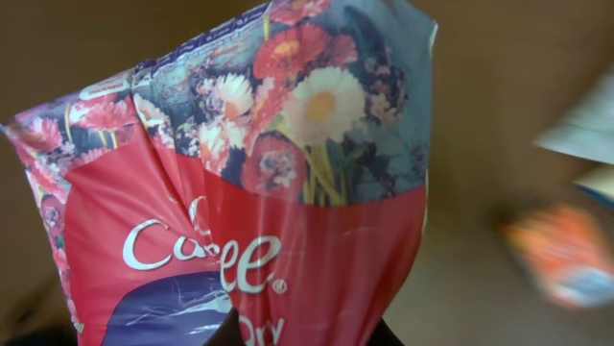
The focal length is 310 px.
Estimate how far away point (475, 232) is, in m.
0.301
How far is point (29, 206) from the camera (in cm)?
35.8
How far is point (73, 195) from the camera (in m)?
0.099
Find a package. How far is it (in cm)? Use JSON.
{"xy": [557, 241], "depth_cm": 26.9}
